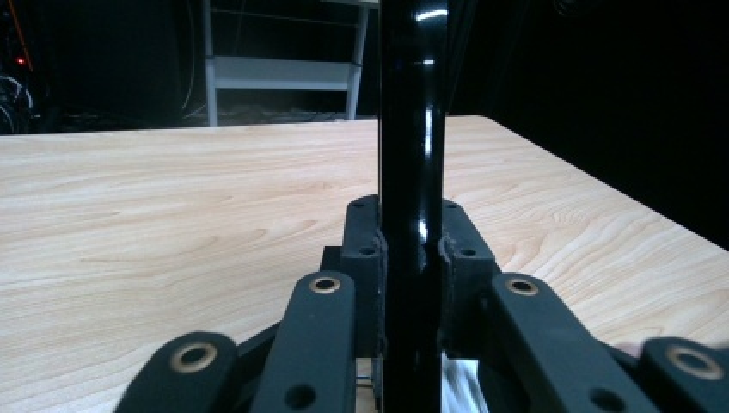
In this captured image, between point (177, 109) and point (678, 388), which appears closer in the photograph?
point (678, 388)

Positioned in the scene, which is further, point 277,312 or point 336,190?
point 336,190

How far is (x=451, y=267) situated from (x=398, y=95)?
38mm

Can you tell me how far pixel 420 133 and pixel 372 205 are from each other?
0.036m

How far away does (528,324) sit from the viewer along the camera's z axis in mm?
61

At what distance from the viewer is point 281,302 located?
0.918 feet

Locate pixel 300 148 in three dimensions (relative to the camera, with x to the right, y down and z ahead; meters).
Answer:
(-0.085, -0.077, 0.492)

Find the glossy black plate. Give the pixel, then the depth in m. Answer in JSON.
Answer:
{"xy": [410, 172], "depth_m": 0.081}

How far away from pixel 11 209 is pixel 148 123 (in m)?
1.419

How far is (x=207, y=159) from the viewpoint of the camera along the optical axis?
16.93 inches

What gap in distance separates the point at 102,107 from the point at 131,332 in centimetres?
163.9

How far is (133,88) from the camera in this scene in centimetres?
145.0

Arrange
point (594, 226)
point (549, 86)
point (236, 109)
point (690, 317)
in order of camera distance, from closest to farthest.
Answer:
point (690, 317) < point (594, 226) < point (549, 86) < point (236, 109)

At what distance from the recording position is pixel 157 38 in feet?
4.421

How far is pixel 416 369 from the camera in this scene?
0.087 meters

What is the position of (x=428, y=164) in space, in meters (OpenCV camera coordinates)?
(0.014, -0.009, 0.081)

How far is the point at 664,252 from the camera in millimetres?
429

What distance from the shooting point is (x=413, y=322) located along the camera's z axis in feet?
0.279
